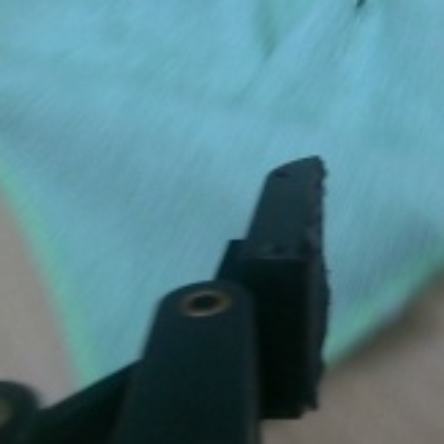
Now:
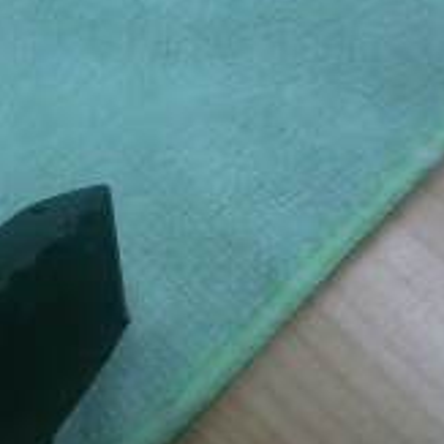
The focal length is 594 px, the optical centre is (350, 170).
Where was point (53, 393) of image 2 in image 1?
on the gripper
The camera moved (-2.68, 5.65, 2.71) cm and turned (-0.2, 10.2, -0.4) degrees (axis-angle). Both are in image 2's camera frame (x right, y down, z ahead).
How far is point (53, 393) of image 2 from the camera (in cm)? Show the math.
In image 1: it moves with the camera, so can't triangulate
Depth by eye ≈ 7.0 cm
